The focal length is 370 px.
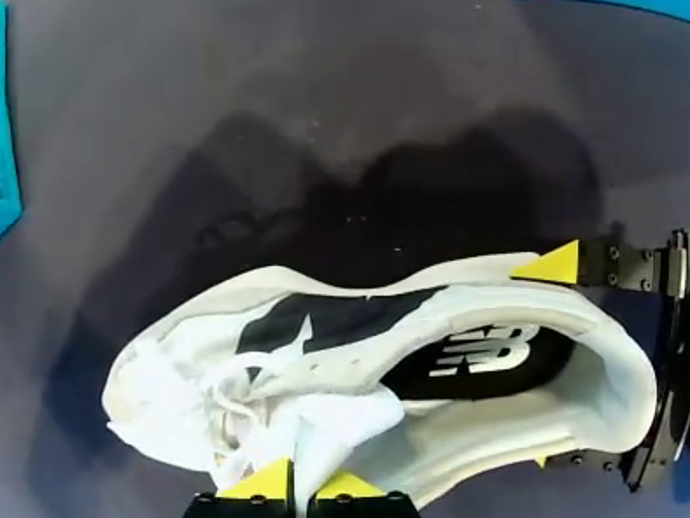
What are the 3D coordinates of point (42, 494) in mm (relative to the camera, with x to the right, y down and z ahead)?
(-352, 263, 256)

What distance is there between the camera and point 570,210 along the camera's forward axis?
0.201 meters

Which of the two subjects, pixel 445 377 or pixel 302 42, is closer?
pixel 445 377

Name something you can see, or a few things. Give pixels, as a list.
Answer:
- tongue [298,426]

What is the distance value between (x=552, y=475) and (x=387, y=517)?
0.748ft

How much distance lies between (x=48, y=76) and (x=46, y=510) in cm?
48.4

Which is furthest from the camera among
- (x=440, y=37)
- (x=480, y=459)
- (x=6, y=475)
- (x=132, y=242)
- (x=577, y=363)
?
(x=6, y=475)

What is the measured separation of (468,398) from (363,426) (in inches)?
3.84

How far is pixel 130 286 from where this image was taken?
0.224 metres

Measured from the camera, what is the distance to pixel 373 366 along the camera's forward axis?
0.375 ft

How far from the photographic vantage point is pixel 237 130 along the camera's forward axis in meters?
0.211

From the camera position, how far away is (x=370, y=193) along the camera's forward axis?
0.209 m

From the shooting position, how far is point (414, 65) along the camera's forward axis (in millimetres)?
200

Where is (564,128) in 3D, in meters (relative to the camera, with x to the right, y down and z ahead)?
(0.140, -0.088, 0.196)

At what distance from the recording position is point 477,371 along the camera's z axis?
0.179m

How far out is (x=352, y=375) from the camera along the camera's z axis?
0.378 feet

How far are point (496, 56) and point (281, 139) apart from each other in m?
0.146

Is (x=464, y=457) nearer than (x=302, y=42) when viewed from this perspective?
Yes
